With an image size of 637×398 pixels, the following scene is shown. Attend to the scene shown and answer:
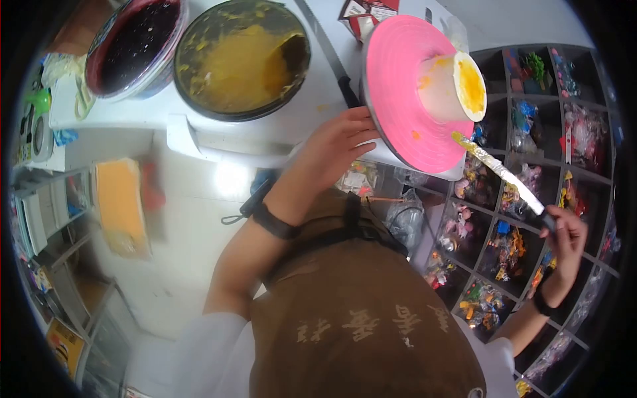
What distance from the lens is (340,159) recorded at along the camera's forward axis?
0.29m

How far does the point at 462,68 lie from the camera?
199mm

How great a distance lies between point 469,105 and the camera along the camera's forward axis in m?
0.22

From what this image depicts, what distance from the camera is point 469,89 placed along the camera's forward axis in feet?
0.69

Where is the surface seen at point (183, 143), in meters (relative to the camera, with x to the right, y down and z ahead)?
(-0.243, -0.086, 0.300)

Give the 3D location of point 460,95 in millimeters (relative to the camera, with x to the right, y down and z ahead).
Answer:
(196, -133, 207)

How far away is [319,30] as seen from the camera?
317 millimetres

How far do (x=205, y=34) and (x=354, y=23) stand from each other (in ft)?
0.96

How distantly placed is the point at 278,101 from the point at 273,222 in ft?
0.51

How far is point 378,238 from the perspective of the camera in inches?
13.29

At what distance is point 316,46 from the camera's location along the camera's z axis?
329 millimetres

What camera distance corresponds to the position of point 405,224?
109.7cm

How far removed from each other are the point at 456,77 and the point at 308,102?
0.850ft

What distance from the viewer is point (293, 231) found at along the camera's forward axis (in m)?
0.28

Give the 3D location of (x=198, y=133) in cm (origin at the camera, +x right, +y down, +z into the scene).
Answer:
(-23.5, -11.3, 33.8)
